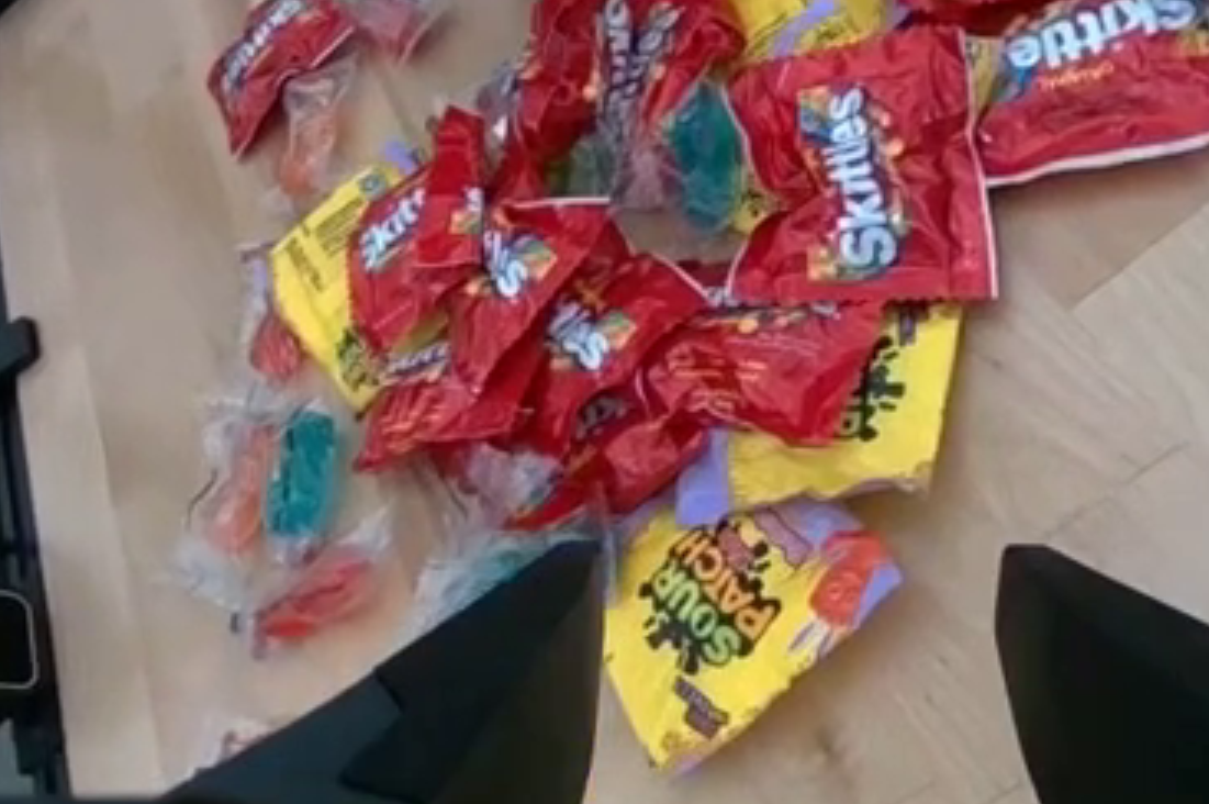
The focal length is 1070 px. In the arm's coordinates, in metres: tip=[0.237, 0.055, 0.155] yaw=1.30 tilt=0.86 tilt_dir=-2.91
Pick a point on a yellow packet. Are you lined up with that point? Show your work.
Yellow packet: at (749, 594)
Where the gripper would land, going straight down: (1107, 710)
Gap right in the picture ≈ -0.082 m
Gap up in the picture ≈ 0.030 m
Picture right, in the arm's axes = (cos(yaw), sin(yaw)) = (cos(1.30), sin(1.30)) = (0.267, 0.964)
Picture up, in the arm's axes = (-sin(yaw), cos(yaw)) = (-0.964, 0.267)
Move = gap right × picture right + gap up × picture up = -0.082 × (0.267, 0.964) + 0.030 × (-0.964, 0.267) = (-0.051, -0.071) m
New position = tip + move = (0.237, 0.055) + (-0.051, -0.071) = (0.186, -0.016) m
Length of the move = √((-0.051)² + (-0.071)²) = 0.087 m
Lined up (within 0.02 m)? 0.087 ≥ 0.02, so no
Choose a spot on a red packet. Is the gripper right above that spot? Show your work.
Red packet: at (1115, 84)
Where the gripper would land, going straight down: (1107, 710)
Gap right in the picture ≈ 0.023 m
Gap up in the picture ≈ 0.159 m
Picture right, in the arm's axes = (cos(yaw), sin(yaw)) = (cos(1.30), sin(1.30)) = (0.267, 0.964)
Picture up, in the arm's axes = (-sin(yaw), cos(yaw)) = (-0.964, 0.267)
Move = gap right × picture right + gap up × picture up = 0.023 × (0.267, 0.964) + 0.159 × (-0.964, 0.267) = (-0.147, 0.065) m
New position = tip + move = (0.237, 0.055) + (-0.147, 0.065) = (0.090, 0.120) m
Length of the move = √((-0.147)² + 0.065²) = 0.161 m
Lined up (within 0.02 m)? 0.161 ≥ 0.02, so no
